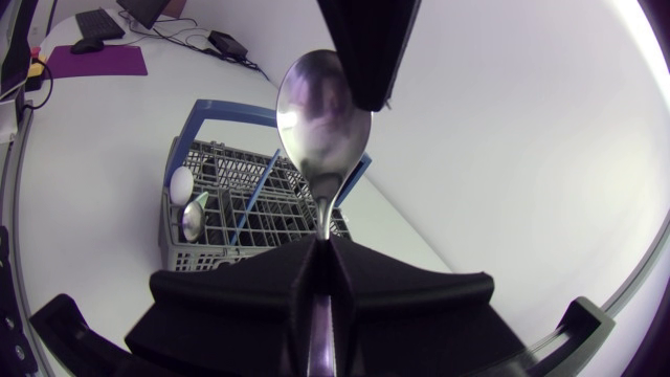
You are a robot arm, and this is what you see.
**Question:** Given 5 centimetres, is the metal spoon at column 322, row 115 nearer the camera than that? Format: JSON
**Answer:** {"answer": false}

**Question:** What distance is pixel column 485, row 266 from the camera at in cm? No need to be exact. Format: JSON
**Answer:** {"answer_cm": 62}

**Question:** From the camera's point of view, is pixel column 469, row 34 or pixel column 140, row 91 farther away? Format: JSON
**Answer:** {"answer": "pixel column 469, row 34"}

